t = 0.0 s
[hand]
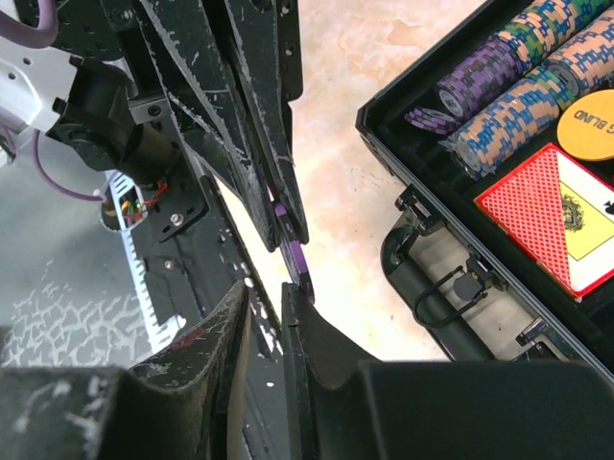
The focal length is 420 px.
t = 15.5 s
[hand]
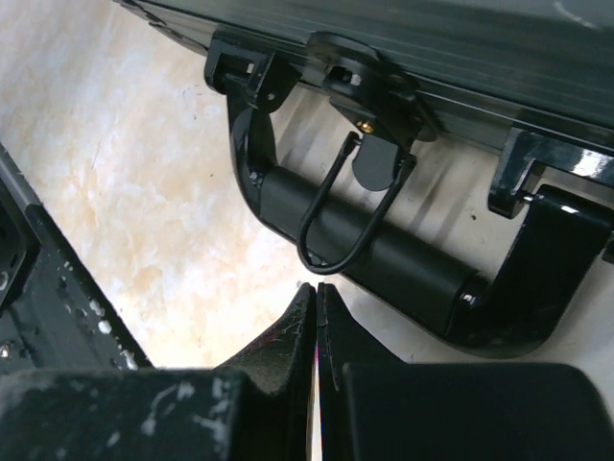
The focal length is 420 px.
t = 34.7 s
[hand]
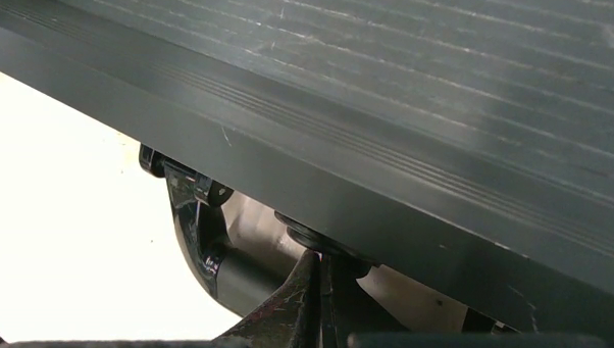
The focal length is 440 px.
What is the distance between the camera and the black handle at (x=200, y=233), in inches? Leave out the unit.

6.5

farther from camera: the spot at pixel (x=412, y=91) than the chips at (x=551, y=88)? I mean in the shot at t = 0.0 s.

Yep.

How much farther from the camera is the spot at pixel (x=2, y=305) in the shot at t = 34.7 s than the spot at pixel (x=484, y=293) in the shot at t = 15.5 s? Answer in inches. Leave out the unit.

5.6

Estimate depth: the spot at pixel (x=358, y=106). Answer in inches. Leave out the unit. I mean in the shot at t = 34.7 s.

2.7

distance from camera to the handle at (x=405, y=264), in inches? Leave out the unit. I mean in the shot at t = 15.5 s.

5.1

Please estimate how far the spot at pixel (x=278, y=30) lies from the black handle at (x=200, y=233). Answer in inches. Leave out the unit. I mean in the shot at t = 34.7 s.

4.2

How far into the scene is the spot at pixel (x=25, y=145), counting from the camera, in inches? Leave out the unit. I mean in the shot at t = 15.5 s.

13.9

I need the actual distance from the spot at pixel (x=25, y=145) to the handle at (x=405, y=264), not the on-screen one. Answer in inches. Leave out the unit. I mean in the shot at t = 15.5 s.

13.9

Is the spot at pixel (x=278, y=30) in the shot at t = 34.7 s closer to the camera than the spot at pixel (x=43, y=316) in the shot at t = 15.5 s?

Yep.

